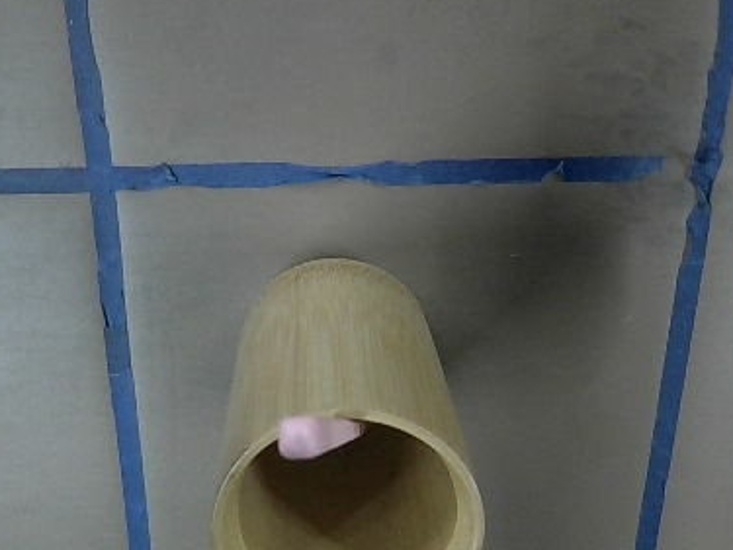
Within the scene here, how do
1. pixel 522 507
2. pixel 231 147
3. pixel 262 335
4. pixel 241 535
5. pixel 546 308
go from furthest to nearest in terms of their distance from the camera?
pixel 522 507, pixel 546 308, pixel 231 147, pixel 262 335, pixel 241 535

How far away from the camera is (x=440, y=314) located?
0.38 metres

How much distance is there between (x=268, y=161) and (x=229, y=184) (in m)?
0.02

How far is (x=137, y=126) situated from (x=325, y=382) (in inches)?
5.58

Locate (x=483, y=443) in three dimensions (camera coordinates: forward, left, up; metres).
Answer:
(0.402, -0.052, -0.075)

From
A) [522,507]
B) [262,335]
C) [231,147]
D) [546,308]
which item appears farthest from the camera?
[522,507]

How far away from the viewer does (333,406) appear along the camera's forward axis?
249 mm

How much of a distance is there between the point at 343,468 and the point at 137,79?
6.75 inches

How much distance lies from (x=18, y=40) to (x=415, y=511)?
0.22 metres

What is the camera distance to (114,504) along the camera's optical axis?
40.4 cm

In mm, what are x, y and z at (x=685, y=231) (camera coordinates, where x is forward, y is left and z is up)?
(372, -129, 17)

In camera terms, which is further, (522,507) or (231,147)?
(522,507)

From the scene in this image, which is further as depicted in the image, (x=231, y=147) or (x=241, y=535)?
(x=231, y=147)

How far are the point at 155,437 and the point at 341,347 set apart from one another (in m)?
0.14

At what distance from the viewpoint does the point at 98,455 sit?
0.39 metres

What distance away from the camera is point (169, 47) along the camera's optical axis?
0.34 m

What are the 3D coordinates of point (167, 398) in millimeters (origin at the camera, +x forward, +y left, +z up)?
(386, 86, -53)

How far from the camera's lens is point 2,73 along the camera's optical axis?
1.097 feet

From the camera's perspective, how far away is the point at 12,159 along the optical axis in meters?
0.35

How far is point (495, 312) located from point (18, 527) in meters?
0.24

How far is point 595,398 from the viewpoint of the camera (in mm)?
397

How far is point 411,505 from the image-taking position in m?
0.32

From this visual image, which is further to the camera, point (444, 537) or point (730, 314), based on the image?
point (730, 314)
